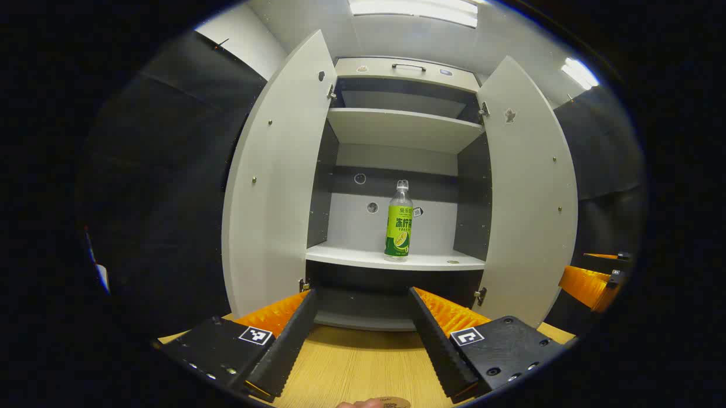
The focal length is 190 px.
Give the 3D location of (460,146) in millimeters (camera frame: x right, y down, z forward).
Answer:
(355, -240, 591)

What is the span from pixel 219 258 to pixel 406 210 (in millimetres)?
858

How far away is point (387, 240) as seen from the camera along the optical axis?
43.0cm

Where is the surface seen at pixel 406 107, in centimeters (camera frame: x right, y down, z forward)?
(16.3, -42.1, 61.8)

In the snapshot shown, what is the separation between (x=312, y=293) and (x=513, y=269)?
368 mm

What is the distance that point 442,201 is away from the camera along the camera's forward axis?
25.82 inches

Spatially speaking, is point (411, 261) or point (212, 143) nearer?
point (411, 261)

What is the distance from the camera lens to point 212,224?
2.124 feet

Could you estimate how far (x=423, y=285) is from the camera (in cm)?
61.0

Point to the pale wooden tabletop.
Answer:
(353, 364)

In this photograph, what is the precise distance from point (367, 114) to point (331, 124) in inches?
5.21

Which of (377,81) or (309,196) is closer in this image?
(309,196)

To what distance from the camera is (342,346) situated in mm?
389

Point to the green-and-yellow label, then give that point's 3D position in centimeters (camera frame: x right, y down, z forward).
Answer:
[399, 221], at (8.2, 4.6, 41.8)

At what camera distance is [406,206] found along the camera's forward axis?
422 mm

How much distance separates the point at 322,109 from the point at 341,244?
499mm

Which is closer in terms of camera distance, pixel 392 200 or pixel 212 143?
pixel 392 200

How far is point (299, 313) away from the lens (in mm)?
104

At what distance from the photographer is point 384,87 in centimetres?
51.4
